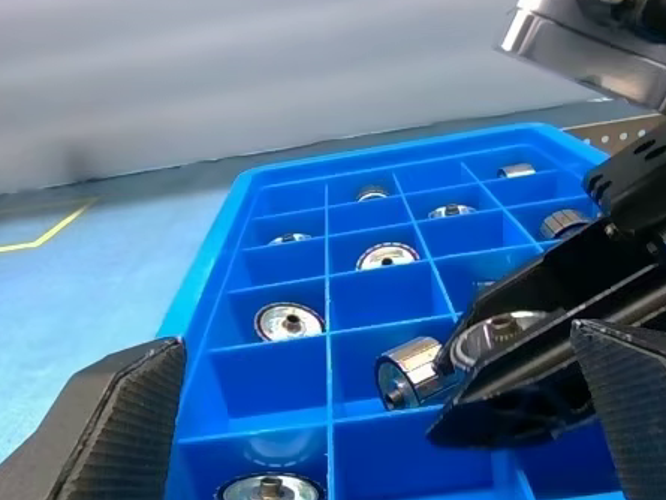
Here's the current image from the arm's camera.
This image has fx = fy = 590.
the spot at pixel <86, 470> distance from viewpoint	6 cm
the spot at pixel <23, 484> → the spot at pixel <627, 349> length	8 cm
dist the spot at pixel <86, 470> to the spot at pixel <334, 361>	16 cm
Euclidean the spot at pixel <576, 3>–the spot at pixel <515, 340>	7 cm
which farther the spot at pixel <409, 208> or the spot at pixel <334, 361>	the spot at pixel <409, 208>
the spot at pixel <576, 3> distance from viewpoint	11 cm
